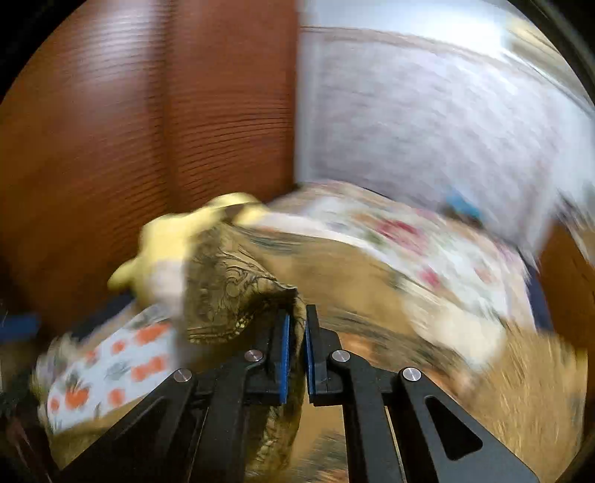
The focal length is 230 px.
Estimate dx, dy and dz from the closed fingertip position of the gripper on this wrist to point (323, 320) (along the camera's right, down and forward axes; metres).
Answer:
(0.030, 0.046, 0.142)

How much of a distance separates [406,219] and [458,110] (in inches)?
43.61

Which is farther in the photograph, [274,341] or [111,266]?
[111,266]

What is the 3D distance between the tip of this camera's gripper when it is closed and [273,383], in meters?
0.060

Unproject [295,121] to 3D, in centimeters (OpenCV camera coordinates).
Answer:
(-1.7, -71.3, 111.7)

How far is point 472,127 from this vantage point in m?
1.166

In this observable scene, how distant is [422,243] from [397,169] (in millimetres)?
1066

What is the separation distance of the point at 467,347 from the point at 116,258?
0.920m

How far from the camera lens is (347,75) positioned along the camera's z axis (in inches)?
58.98

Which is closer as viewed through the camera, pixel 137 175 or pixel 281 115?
pixel 137 175

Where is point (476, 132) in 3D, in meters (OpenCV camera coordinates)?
(1.340, -0.903, 1.165)

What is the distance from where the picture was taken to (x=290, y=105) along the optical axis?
1.023 meters

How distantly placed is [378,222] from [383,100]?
3.950ft

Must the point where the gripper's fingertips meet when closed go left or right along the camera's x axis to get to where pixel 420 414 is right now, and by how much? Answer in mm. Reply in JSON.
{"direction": "right", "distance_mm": 34}

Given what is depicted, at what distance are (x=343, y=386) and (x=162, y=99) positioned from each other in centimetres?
82.0

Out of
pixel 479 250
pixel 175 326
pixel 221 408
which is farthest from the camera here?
pixel 479 250

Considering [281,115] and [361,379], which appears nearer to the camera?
[361,379]

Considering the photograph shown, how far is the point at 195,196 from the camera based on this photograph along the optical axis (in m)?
0.791

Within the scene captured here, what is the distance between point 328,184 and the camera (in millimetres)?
1346

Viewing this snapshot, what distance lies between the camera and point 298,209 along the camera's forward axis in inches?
40.26

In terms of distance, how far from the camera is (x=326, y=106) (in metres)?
1.764

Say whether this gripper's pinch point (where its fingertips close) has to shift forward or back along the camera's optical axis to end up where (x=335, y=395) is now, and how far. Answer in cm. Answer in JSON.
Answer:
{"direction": "back", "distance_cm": 6.2}

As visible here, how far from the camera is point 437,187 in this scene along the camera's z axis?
157.3cm

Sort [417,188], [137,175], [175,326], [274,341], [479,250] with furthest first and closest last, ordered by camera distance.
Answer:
[417,188], [479,250], [137,175], [175,326], [274,341]

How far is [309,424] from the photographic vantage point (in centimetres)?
16.1

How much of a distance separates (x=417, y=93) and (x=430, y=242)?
128.5 centimetres

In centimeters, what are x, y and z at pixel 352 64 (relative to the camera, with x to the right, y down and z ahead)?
(45.5, -158.0, 142.0)
